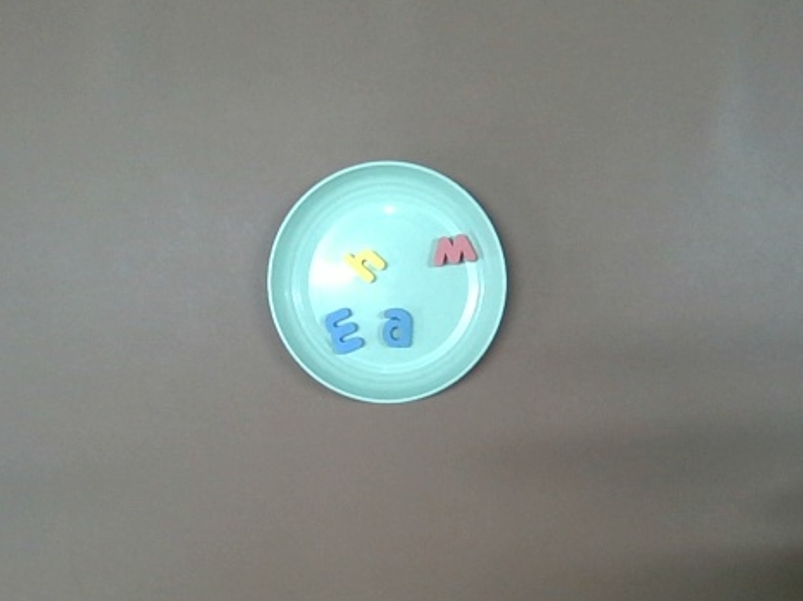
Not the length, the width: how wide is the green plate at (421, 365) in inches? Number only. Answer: 8
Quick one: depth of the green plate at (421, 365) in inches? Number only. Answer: 23
